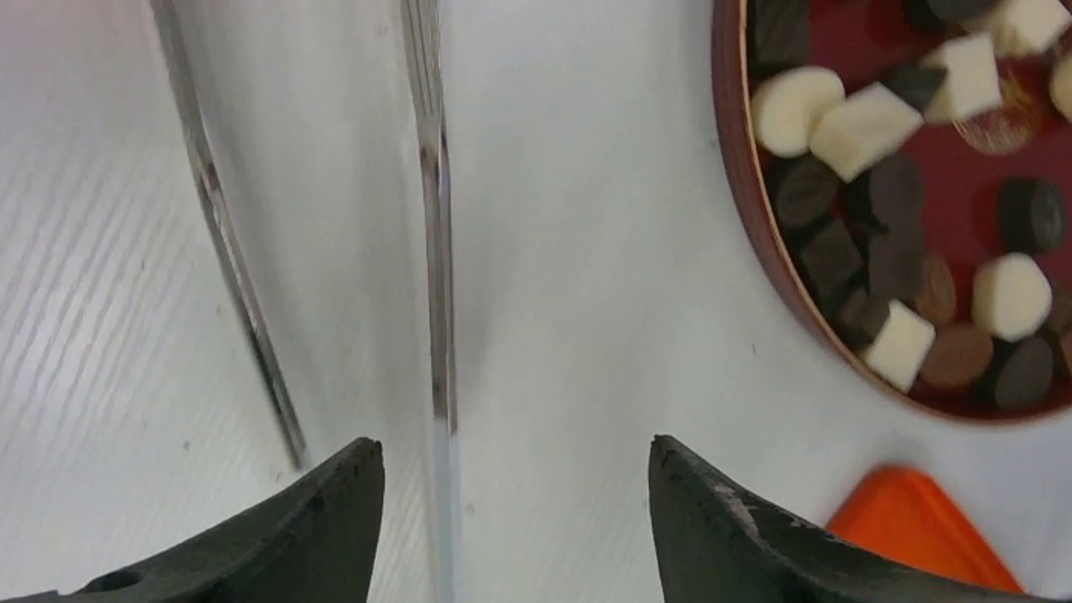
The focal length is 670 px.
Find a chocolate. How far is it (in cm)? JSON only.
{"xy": [1034, 206], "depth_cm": 27.7}
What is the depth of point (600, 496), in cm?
24.7
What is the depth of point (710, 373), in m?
0.255
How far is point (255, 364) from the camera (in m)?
0.199
